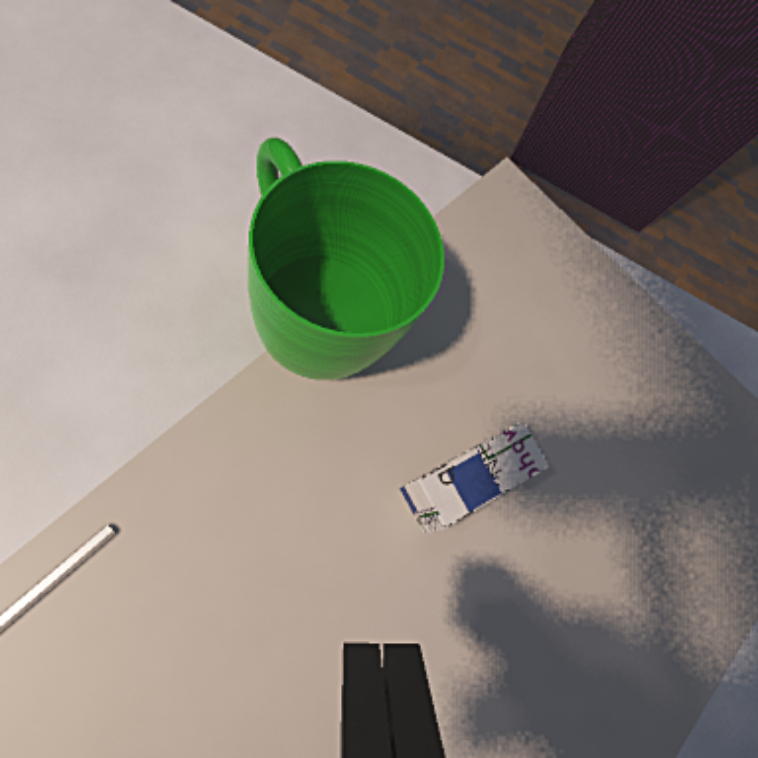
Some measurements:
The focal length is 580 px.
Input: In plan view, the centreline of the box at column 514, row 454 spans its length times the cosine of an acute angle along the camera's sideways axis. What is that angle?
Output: 30°
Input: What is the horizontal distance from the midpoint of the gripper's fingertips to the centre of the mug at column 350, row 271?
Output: 0.141 m
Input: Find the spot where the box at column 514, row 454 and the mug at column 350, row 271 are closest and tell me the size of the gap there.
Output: 0.053 m
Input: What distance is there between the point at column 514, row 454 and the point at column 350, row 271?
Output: 0.119 m
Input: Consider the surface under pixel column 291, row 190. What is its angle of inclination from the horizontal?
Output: 89°
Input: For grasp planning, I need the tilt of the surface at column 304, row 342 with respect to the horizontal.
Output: 89°
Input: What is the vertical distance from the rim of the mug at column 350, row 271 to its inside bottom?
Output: 0.066 m
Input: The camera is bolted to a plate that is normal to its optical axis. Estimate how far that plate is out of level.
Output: 23°
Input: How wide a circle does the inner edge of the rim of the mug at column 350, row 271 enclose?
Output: 0.072 m
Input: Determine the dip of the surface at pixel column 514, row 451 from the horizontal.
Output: 0°
